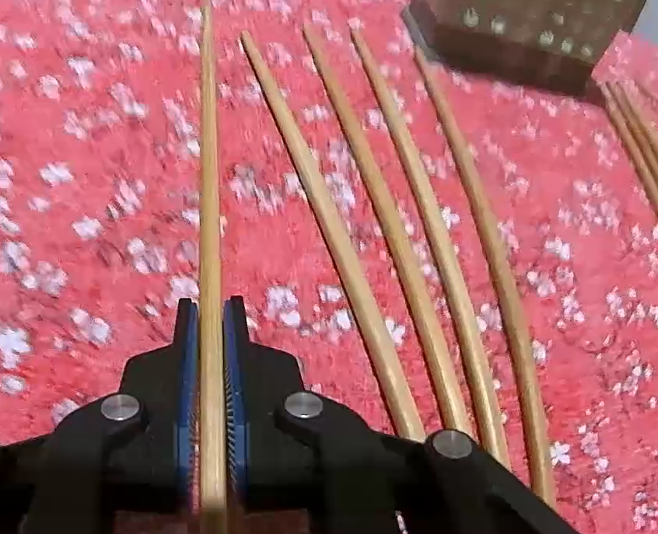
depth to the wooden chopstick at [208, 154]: 16.1 cm.
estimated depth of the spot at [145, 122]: 16.7 cm.
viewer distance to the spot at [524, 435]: 14.4 cm.
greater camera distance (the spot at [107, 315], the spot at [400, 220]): The spot at [400, 220].
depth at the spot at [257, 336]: 13.7 cm.
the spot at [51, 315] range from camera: 12.1 cm.
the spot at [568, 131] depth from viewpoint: 24.3 cm.
